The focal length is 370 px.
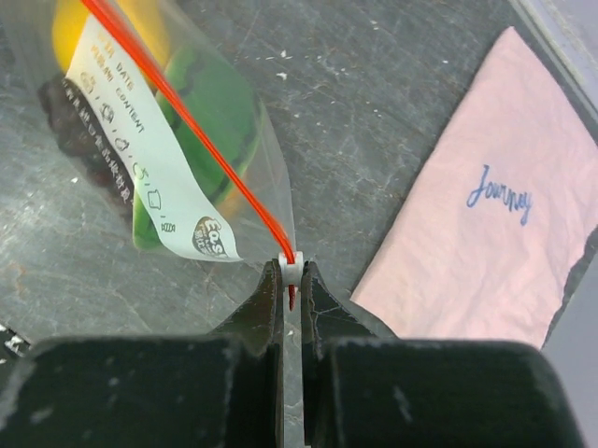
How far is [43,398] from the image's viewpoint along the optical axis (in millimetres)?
31

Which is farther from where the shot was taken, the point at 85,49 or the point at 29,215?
the point at 29,215

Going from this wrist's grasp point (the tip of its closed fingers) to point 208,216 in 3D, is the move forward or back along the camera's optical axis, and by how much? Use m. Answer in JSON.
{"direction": "forward", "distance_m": 0.024}

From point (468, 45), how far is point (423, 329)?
378mm

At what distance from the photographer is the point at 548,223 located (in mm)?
489

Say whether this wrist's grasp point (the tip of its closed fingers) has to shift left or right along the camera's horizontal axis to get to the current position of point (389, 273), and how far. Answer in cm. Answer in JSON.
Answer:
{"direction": "right", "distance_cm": 9.9}

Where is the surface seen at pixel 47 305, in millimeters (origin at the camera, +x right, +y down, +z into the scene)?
(-218, 70, 312)

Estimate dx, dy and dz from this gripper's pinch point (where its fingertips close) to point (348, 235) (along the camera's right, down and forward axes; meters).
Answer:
(0.057, -0.005, 0.261)

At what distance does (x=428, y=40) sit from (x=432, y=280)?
306 millimetres

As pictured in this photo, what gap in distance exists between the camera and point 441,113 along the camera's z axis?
1.523ft

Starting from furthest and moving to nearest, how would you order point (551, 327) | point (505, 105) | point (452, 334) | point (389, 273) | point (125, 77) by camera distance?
point (551, 327)
point (505, 105)
point (452, 334)
point (389, 273)
point (125, 77)

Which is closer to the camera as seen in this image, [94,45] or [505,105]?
[94,45]

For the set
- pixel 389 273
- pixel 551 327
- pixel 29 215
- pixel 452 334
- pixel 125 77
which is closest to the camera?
pixel 125 77

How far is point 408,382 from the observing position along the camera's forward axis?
1.25 inches

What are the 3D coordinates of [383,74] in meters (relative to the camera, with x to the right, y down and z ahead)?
(0.102, -0.183, 0.439)

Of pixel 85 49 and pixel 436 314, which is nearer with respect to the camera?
pixel 85 49

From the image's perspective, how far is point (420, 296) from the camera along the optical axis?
0.398 metres

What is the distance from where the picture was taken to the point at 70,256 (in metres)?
0.320

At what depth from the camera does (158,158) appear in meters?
0.177

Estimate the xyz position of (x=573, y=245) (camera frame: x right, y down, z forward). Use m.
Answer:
(0.390, 0.028, 0.513)

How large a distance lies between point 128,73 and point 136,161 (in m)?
0.042

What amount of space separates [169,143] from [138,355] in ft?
0.506

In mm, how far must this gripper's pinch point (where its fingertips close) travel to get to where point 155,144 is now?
91

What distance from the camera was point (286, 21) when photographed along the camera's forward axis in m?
0.402

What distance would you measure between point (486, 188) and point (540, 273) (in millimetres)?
150

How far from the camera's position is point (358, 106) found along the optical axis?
1.394 ft

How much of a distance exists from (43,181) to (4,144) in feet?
0.140
